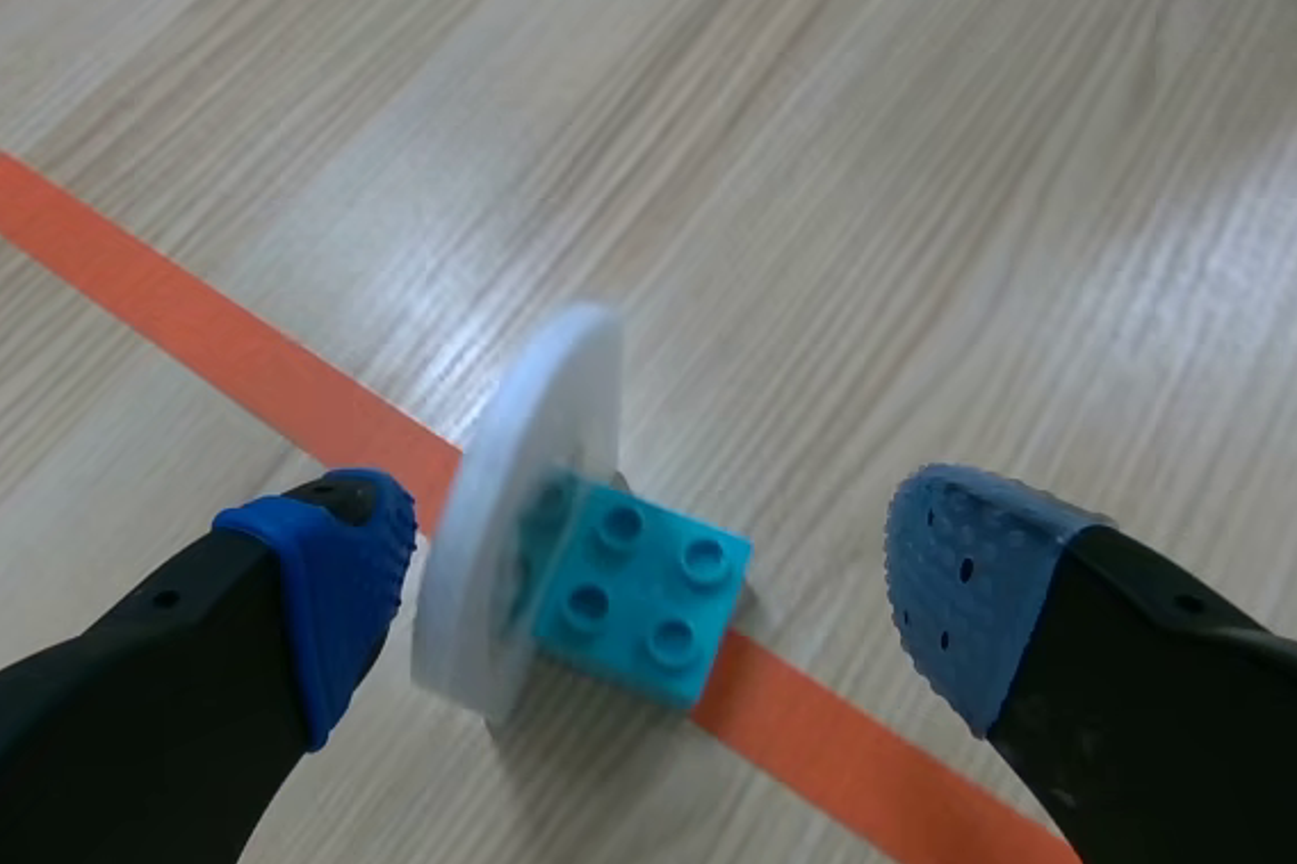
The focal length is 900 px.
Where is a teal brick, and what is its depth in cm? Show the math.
Position in the image: (643, 591)
Opposite edges: (586, 673), (654, 504)
Apparent span = sqrt((654 - 586)^2 + (673 - 504)^2) = 182 px
Physical span: about 3.5 cm
Distance = focal length * physical span / apparent span = 900 * 3.5 / 182 = 17.3 cm
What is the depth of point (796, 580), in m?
0.187
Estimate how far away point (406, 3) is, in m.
0.261
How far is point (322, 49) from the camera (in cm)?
25.9
